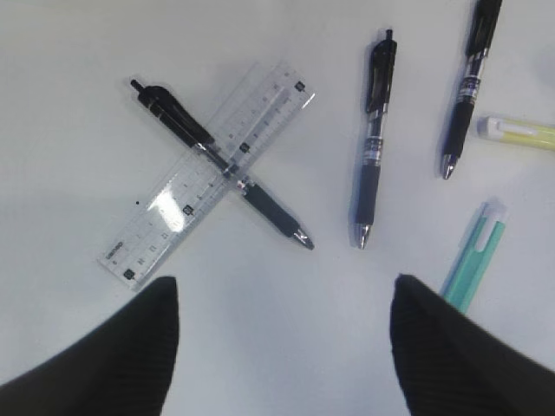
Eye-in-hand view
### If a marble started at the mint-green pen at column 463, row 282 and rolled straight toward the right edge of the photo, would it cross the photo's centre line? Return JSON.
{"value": "no"}

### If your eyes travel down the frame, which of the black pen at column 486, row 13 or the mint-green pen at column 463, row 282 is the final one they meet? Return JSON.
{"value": "the mint-green pen"}

